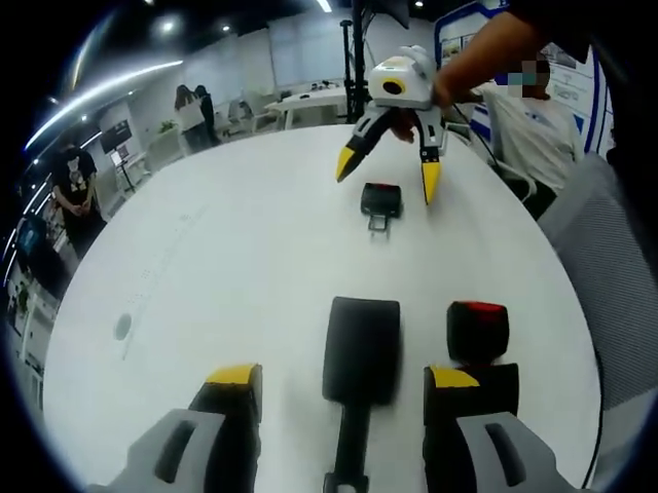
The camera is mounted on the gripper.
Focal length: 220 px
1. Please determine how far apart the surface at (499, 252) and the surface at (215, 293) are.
324 mm
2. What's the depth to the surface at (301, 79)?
3291 mm
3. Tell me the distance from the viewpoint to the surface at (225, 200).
323 mm
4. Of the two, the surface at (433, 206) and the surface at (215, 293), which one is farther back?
the surface at (433, 206)
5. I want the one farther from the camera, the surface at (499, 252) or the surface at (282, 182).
the surface at (282, 182)
